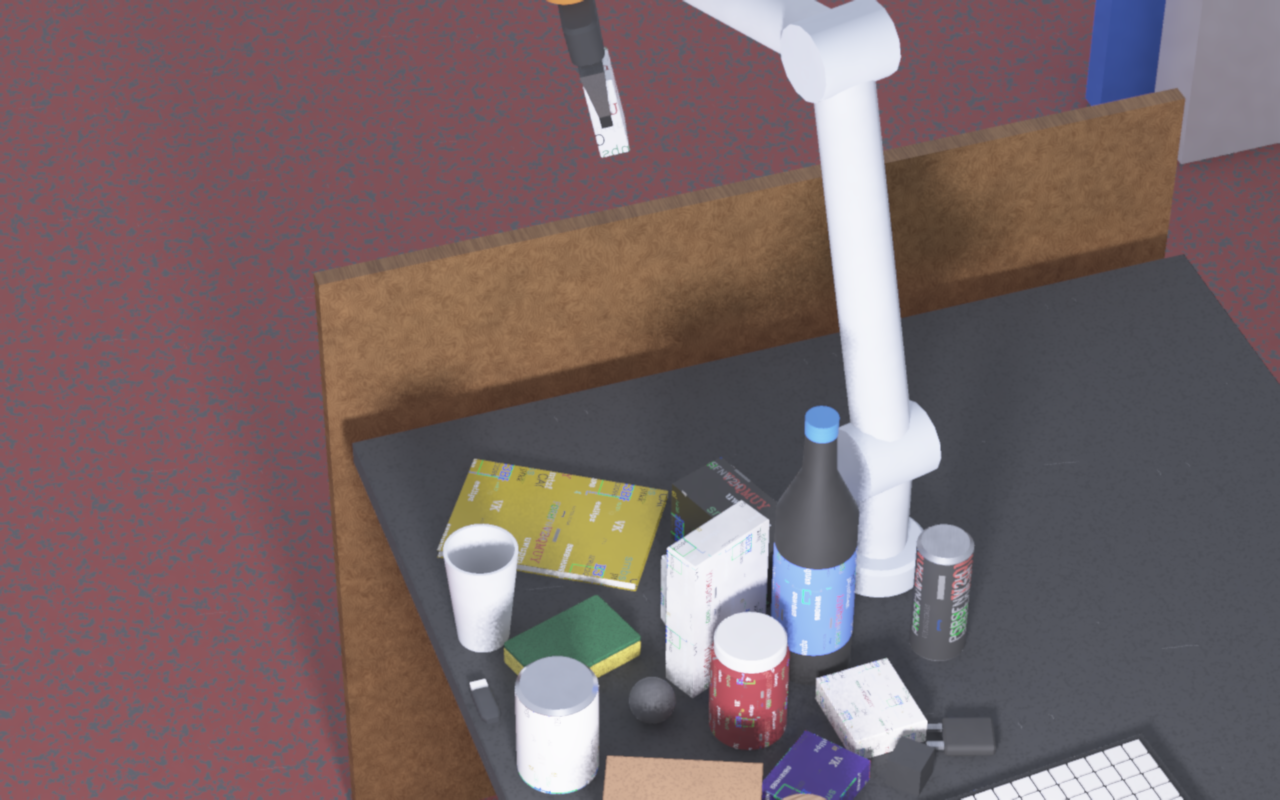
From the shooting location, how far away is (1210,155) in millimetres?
4952

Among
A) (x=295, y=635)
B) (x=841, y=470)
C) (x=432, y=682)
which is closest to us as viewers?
(x=841, y=470)

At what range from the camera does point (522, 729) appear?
3.167 meters

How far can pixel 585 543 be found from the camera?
343.7 cm

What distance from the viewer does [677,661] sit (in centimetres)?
328.5

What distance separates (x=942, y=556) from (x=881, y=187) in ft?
1.133

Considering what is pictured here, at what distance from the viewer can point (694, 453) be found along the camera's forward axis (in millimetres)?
3549

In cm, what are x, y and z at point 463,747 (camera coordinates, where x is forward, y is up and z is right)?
(399.1, -39.1, -19.8)

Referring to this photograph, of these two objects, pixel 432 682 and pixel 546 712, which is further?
pixel 432 682

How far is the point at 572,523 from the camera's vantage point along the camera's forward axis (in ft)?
11.344

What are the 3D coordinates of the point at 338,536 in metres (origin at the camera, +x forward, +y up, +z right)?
(3.716, -0.143, -0.316)

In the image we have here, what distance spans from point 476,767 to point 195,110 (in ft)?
4.533

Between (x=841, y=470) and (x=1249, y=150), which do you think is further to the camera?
(x=1249, y=150)

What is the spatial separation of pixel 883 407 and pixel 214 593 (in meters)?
1.287

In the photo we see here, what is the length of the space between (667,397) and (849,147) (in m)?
0.538

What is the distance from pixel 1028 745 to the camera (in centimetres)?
325.3

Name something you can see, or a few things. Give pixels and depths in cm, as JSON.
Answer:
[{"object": "jar", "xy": [749, 681], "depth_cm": 318.0}, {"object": "sponge", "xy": [577, 639], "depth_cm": 331.7}]

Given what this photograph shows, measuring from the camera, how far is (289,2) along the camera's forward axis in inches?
205.99
